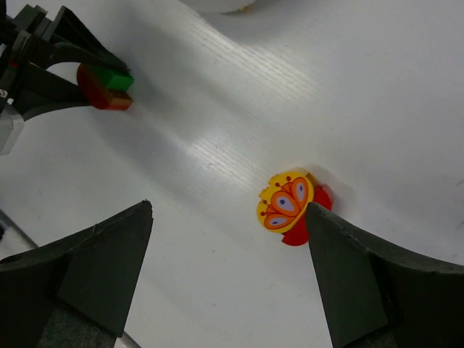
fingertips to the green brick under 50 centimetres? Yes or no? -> yes
